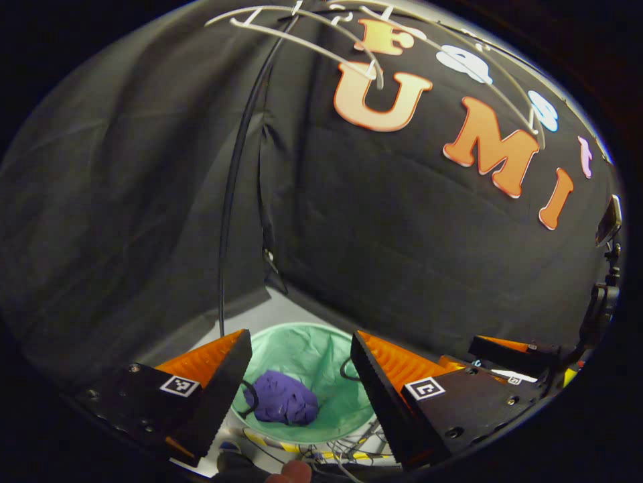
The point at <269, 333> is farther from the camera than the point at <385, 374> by 33.2cm.
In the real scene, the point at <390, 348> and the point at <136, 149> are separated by 64.1cm, point to point.
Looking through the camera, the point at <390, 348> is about 11.6cm away.
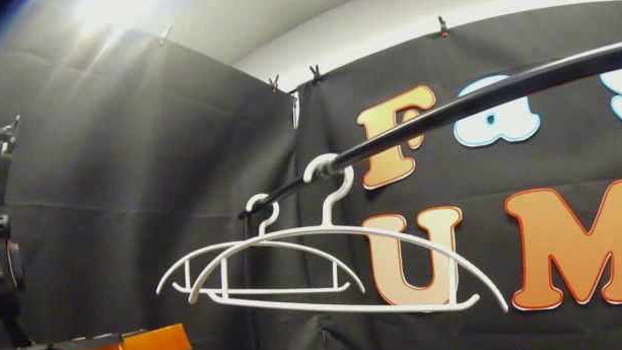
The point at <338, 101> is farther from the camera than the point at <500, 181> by 54.7cm.
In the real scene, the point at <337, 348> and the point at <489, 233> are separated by 75.2cm, point to point.
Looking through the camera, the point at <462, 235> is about 71.8cm away.
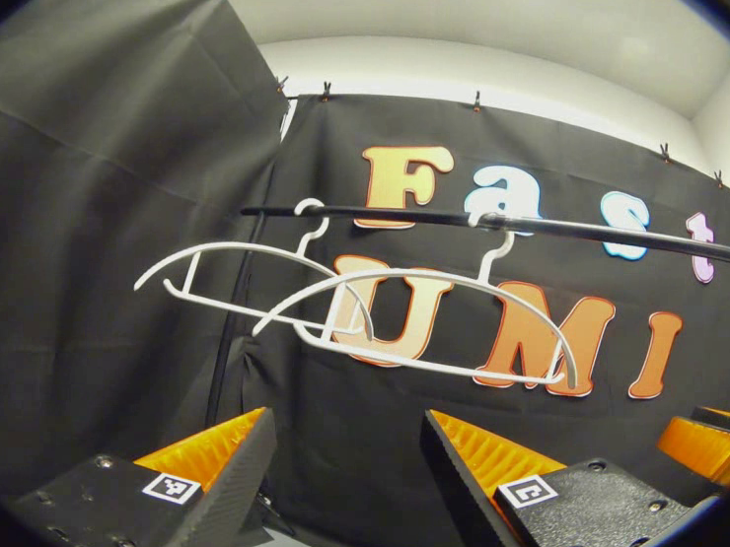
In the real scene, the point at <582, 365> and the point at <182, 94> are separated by 127.7cm, point to point.
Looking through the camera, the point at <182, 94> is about 55.0cm away.
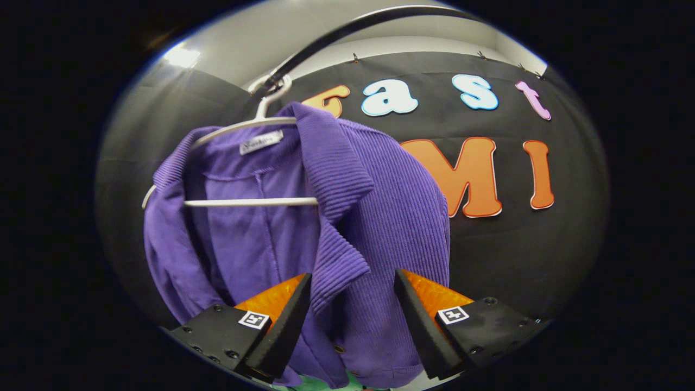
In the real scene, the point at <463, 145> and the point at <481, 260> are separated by 47.7cm, point to point.
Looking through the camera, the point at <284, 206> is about 16.6cm away.
